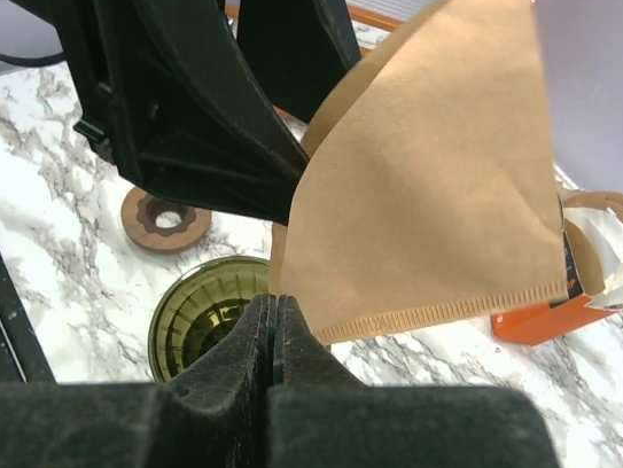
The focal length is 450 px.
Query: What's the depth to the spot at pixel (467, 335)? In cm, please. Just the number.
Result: 52
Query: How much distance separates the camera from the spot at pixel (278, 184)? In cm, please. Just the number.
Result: 15
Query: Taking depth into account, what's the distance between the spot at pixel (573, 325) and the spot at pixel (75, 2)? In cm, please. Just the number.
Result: 51
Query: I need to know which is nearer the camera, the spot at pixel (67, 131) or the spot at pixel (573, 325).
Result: spot at pixel (573, 325)
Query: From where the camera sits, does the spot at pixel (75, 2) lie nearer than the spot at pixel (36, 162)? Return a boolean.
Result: True
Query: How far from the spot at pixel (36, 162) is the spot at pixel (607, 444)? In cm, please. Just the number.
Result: 73
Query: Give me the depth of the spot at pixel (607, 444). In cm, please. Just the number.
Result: 49
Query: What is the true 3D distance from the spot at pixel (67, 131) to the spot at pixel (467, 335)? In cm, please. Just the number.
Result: 56
